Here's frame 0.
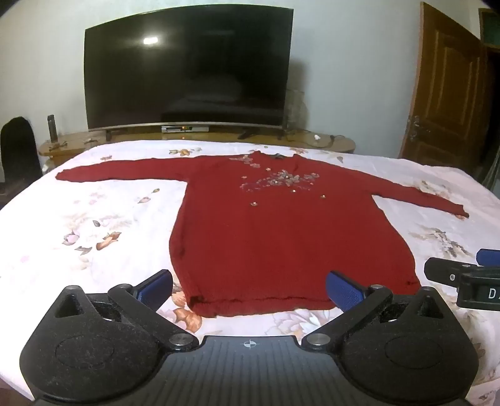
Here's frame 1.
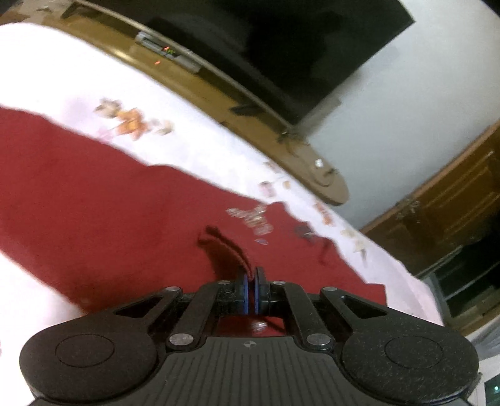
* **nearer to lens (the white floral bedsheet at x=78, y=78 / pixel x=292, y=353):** Pixel x=292, y=353
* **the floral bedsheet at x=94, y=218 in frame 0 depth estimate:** 361 millimetres
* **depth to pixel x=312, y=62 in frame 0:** 1169 millimetres
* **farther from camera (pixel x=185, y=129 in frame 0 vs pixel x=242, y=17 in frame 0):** Pixel x=185, y=129 in frame 0
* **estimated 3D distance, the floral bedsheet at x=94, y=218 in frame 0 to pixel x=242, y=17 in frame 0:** 1095 millimetres
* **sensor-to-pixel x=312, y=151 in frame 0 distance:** 785 millimetres
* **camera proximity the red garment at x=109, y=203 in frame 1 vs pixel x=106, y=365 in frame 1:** Pixel x=106, y=365 in frame 1
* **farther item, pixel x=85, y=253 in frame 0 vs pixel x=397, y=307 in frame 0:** Pixel x=85, y=253 in frame 0
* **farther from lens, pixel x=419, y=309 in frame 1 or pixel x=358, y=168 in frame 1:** Pixel x=358, y=168 in frame 1
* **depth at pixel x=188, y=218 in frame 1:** 190 millimetres
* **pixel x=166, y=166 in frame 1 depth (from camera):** 205 millimetres
